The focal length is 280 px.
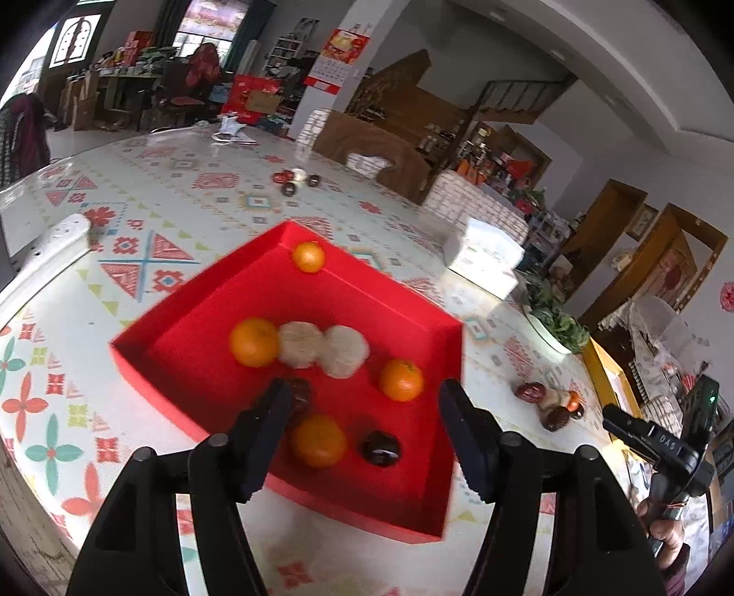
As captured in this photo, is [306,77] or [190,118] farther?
[190,118]

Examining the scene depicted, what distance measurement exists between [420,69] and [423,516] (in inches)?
202.41

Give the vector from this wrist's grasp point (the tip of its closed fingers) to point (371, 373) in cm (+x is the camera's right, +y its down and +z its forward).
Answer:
(0.6, 2.1, 10.9)

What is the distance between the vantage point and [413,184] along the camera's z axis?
894mm

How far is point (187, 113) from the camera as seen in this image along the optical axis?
2.060 metres

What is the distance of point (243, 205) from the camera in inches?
13.69

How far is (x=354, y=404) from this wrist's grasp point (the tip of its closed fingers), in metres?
0.089

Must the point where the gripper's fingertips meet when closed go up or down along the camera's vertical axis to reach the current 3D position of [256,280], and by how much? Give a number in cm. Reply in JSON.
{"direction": "up", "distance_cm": 6.2}

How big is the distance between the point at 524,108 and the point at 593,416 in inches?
196.93

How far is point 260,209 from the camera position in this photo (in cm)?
35.8

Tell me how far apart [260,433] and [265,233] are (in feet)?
0.739

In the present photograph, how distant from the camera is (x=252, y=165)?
463 mm

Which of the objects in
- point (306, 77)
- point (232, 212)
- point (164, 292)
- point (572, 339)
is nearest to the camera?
point (164, 292)

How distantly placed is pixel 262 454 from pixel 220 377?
0.391 ft

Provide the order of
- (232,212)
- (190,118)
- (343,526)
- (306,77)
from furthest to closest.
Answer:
(190,118) > (306,77) > (232,212) > (343,526)

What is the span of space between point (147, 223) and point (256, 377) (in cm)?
23.0

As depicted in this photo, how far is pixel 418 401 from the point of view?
239 mm

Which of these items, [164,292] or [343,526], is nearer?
[343,526]

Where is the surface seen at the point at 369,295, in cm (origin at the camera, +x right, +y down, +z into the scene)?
(0.4, -1.5, 31.5)

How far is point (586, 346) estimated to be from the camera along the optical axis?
0.561 metres

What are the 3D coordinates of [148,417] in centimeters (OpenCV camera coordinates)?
(-13.7, 6.9, 12.9)

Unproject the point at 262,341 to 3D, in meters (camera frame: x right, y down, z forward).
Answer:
(-0.069, 0.022, 0.179)

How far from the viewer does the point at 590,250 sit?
2.728 metres

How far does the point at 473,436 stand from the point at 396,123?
3.996 metres

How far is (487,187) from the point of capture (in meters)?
2.536

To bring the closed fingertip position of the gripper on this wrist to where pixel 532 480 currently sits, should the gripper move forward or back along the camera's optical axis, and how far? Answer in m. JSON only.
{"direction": "back", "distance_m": 0.077}

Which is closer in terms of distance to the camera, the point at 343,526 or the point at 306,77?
the point at 343,526
